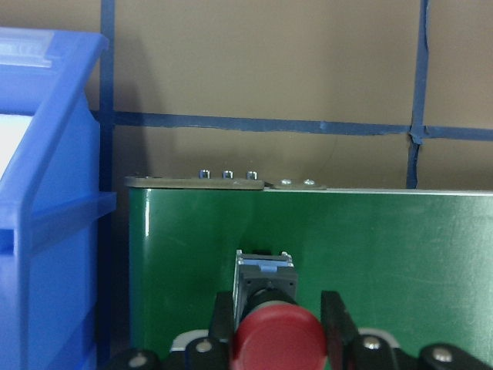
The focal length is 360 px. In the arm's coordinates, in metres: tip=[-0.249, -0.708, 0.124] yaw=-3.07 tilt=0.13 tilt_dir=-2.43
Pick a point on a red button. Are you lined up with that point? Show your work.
Red button: at (280, 337)
Spot straight below the gripper: (248, 253)
Offset right in the image ≈ -0.006 m (measured in the arm's xy plane; from this camera angle, the point appears right of the landing spot)
Offset up in the image ≈ 0.006 m (measured in the arm's xy plane; from this camera angle, the point appears below the landing spot)
Image right, in the arm's axes = (cos(yaw), sin(yaw)) = (cos(-3.07), sin(-3.07)) = (-0.997, -0.072)
Image up, in the arm's axes = (-sin(yaw), cos(yaw)) = (0.072, -0.997)
Move = offset right × image right + offset up × image up = -0.006 × (-0.997, -0.072) + 0.006 × (0.072, -0.997) = (0.006, -0.006) m
Target = tip + move = (-0.249, -0.708) + (0.006, -0.006) = (-0.243, -0.714) m
Length of the move = √(0.006² + (-0.006)²) = 0.008 m
Lined up (within 0.02 m)? 0.008 < 0.02, so yes
